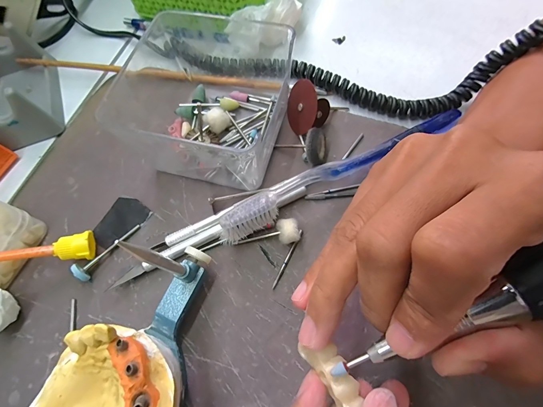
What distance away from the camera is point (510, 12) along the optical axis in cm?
25.8

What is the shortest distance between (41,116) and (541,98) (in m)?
0.34

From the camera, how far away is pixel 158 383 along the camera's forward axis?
4.78 inches

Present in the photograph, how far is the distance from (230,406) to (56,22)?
38.8cm

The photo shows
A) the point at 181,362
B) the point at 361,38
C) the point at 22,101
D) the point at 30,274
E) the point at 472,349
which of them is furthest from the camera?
the point at 361,38

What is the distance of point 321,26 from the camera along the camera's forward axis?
0.27 metres

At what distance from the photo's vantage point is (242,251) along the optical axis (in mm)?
185

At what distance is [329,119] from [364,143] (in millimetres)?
33

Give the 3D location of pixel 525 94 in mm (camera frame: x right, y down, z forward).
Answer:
(149, -64, 166)

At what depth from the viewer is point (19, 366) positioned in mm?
166

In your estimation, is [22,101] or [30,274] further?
[22,101]

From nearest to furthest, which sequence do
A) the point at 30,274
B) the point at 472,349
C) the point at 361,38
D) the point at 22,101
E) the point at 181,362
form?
1. the point at 472,349
2. the point at 181,362
3. the point at 30,274
4. the point at 22,101
5. the point at 361,38

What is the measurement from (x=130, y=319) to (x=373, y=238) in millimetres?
154

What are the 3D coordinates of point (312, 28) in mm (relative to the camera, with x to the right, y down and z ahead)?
(38, -165, 267)

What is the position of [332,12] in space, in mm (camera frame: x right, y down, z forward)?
(59, -183, 273)

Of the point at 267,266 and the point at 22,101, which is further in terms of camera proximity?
the point at 22,101

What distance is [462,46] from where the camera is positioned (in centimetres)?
24.7

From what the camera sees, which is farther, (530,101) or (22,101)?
(22,101)

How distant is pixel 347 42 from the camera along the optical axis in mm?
257

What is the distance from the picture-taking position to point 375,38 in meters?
0.26

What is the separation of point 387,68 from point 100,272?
0.888 ft

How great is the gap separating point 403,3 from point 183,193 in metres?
0.27

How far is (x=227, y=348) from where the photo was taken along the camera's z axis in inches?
6.43
